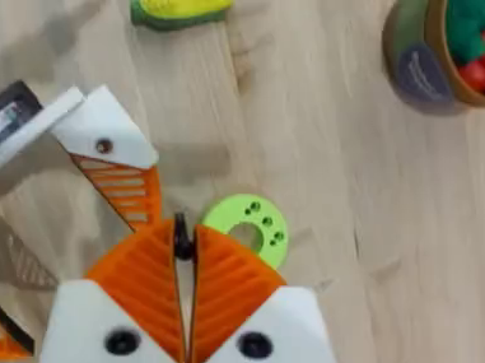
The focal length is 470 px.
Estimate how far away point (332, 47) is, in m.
0.447
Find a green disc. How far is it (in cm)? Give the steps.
Pixel: (243, 209)
Edges: (219, 202), (286, 243)
Size in pixels = √((286 - 219)² + (243 - 202)²) = 79 px
True size ≈ 7.8 cm
Distance = focal length × true size / size in pixels = 470 × 7.8 / 79 = 46.4 cm
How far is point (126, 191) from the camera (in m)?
0.280
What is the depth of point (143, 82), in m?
0.428
